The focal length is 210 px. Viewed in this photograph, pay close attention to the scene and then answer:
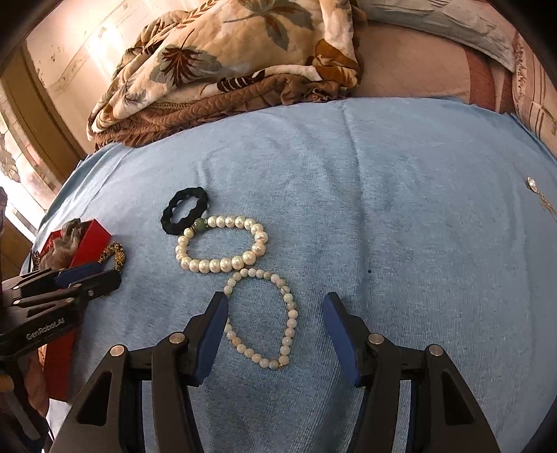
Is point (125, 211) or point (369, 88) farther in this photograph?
point (369, 88)

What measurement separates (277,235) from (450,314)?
0.131m

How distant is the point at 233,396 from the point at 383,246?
0.433 ft

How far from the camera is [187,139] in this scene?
320 millimetres

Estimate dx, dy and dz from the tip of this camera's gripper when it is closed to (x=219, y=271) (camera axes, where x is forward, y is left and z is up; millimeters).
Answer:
(21, 41, 14)

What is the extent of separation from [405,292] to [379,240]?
0.039 m

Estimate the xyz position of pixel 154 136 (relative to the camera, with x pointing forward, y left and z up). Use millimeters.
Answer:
(385, 273, 236)

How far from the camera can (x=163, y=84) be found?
0.270 metres

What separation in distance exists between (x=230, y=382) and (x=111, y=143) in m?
0.633

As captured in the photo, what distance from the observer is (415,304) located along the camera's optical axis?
102 millimetres

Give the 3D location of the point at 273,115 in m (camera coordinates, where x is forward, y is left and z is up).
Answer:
(0.284, 0.002, 0.190)

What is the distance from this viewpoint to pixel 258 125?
27.0 centimetres

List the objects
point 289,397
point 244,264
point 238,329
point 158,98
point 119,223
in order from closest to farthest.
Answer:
point 289,397
point 238,329
point 244,264
point 119,223
point 158,98

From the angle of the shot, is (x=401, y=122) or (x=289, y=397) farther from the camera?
(x=401, y=122)

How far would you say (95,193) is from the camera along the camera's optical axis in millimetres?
332

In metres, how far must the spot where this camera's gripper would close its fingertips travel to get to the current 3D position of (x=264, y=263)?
0.028

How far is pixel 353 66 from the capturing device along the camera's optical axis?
0.800 ft

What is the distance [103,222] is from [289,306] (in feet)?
0.995

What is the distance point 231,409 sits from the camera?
9.3cm

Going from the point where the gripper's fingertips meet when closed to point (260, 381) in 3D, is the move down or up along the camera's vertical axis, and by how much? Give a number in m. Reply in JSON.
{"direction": "down", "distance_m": 0.042}

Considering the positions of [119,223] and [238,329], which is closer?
[238,329]

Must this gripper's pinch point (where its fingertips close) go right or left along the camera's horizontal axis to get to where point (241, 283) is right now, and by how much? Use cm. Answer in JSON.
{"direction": "left", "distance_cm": 2.3}

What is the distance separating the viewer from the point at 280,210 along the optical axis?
0.167 metres

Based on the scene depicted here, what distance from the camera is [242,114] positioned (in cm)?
32.4

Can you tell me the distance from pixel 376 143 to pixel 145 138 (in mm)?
479

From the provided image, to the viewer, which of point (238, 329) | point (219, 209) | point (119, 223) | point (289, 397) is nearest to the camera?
point (289, 397)

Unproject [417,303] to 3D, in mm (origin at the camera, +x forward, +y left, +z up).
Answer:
(101, -84, -37)
